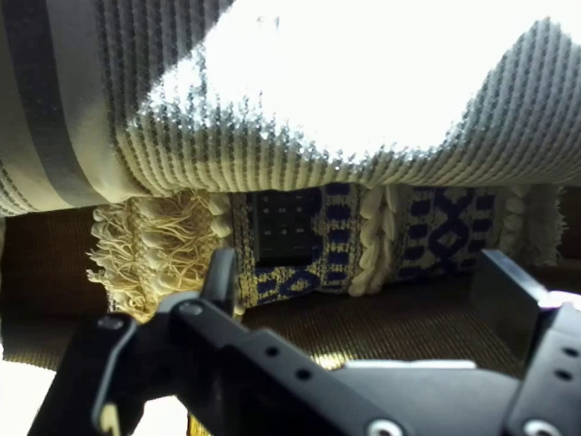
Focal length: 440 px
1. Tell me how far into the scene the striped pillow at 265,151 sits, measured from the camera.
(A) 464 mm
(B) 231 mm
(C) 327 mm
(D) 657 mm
(B) 231 mm
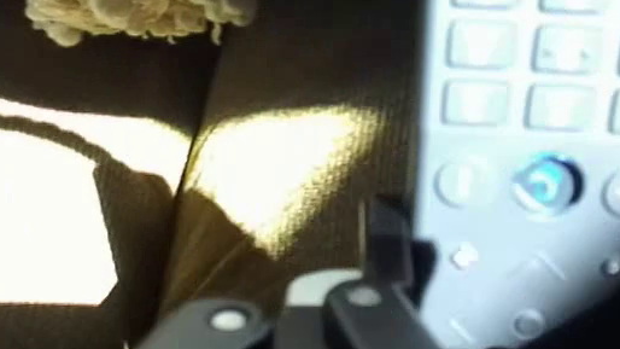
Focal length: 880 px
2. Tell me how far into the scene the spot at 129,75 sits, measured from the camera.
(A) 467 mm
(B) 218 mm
(A) 467 mm
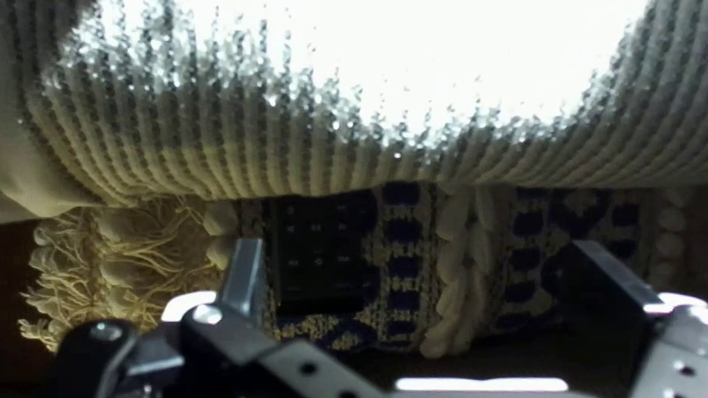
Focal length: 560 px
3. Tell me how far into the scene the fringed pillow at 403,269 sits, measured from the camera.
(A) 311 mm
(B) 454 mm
(A) 311 mm
